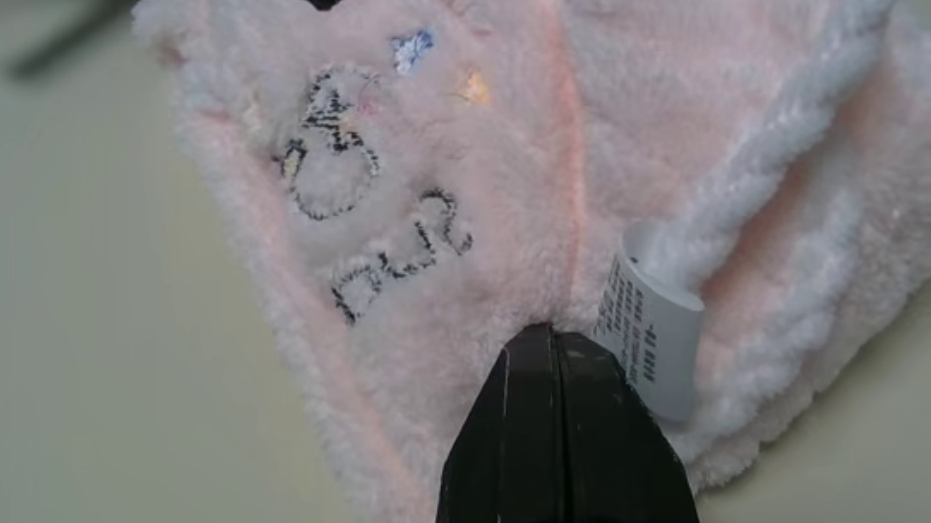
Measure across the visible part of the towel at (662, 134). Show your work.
True size ≈ 12.3 cm
Edges: (263, 302), (920, 26)
Size in pixels = √((920 - 263)² + (302 - 26)²) = 713 px
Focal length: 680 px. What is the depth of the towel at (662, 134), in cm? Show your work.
Depth = focal length × true size / size in pixels = 680 × 12.3 / 713 = 11.7 cm
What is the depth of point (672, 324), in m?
0.10
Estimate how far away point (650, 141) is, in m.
0.11
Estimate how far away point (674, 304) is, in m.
0.10
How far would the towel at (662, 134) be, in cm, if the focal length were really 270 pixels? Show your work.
Depth = focal length × true size / size in pixels = 270 × 12.3 / 713 = 4.7 cm
